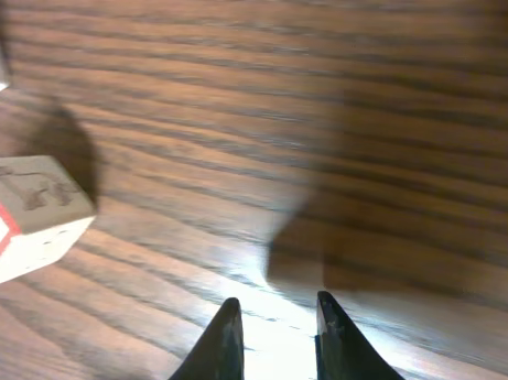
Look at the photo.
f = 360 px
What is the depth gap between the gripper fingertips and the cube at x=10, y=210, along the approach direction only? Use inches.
Around 0.7 inches
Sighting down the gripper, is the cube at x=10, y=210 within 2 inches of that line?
No
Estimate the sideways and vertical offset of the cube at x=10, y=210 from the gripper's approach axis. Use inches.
2.9 inches left; 1.0 inches up
